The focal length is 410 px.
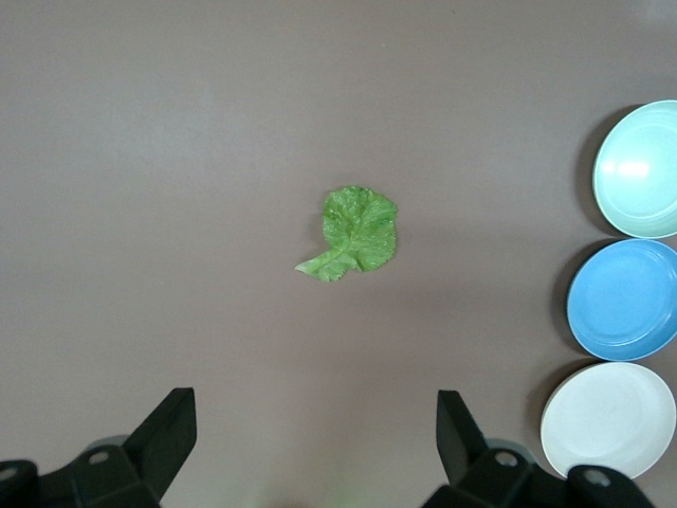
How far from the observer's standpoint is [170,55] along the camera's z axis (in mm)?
563

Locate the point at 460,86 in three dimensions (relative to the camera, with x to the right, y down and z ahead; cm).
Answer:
(17.1, -24.8, 58.7)

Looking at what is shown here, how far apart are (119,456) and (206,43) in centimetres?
58.6

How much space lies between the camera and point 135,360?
64.2 centimetres

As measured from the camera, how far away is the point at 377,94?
584 millimetres

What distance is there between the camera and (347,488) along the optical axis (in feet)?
2.29

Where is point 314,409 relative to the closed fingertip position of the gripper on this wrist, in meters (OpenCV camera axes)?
(-0.034, 0.184, 0.505)

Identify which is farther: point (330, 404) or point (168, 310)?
point (330, 404)

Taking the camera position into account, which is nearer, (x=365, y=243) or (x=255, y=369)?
(x=365, y=243)

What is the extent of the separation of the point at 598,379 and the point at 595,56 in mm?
501

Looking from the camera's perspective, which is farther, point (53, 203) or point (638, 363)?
point (638, 363)

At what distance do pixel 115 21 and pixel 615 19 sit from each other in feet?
2.28

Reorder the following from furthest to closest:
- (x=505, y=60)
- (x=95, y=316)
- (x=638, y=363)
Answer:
(x=638, y=363) → (x=95, y=316) → (x=505, y=60)

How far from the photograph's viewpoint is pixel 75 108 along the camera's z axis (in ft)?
1.87

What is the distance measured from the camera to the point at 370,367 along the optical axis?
660 millimetres

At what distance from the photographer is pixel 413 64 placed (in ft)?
1.90

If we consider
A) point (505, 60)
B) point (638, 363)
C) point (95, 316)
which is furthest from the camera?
point (638, 363)

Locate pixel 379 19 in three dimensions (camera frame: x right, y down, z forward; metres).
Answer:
(0.052, -0.332, 0.566)

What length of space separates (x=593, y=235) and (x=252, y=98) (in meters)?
0.56

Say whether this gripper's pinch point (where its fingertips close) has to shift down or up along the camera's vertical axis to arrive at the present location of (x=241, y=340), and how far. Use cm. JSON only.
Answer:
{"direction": "down", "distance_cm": 6.6}

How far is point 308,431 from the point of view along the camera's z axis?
676 mm

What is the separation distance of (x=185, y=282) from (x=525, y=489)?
597mm

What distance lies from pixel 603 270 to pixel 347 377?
0.44 meters

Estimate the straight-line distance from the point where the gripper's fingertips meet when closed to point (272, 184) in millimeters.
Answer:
478

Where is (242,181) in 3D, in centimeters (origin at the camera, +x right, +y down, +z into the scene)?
(-14.5, -11.3, 59.9)

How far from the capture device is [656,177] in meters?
0.61

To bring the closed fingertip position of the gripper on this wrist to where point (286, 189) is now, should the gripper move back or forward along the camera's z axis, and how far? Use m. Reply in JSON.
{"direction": "forward", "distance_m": 0.439}
